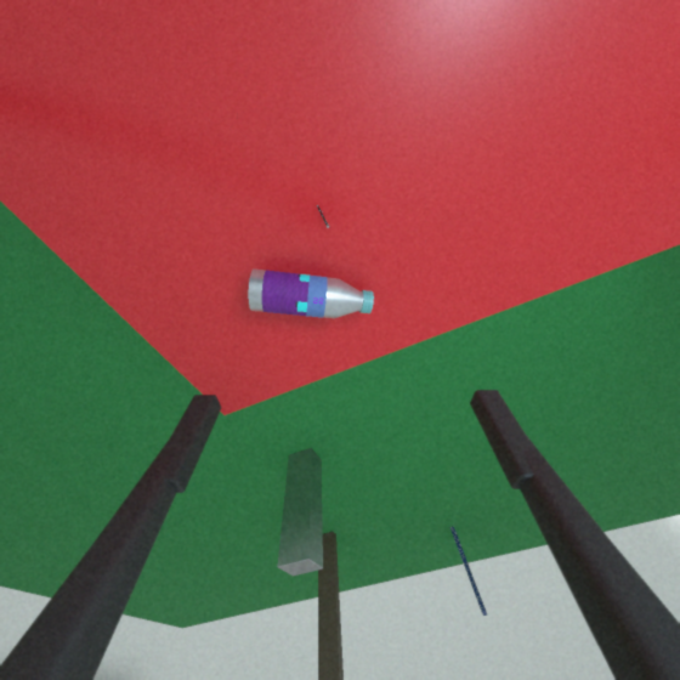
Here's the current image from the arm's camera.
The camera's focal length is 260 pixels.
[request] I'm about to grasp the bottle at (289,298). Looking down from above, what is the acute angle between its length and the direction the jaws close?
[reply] about 10°
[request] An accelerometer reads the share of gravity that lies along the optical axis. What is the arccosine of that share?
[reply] about 34°
